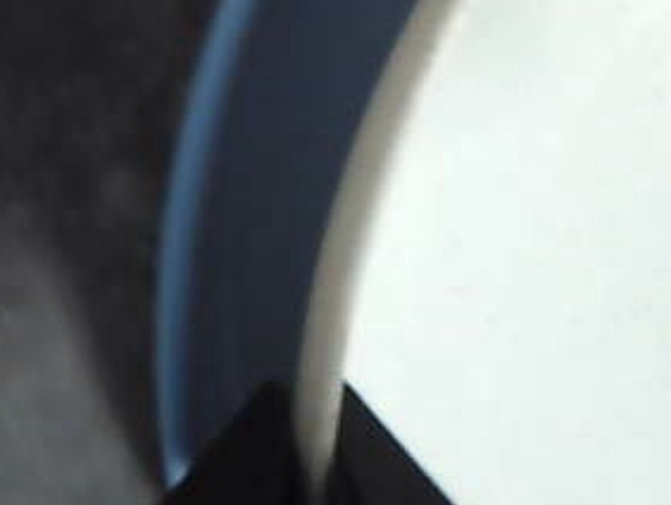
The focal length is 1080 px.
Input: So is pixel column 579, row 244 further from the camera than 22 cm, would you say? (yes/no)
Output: no
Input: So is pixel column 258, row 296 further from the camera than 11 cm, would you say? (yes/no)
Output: yes
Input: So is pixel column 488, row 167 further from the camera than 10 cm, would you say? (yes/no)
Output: yes
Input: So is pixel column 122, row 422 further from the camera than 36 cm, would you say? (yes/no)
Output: no
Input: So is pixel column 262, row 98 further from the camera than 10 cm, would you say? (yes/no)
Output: yes
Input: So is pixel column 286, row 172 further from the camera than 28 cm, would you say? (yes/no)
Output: no
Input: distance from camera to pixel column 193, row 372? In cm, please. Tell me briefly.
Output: The distance from the camera to pixel column 193, row 372 is 15.0 cm.
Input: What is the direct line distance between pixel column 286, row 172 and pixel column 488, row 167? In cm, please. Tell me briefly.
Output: Pixel column 488, row 167 lies at a distance from pixel column 286, row 172 of about 2.9 cm.
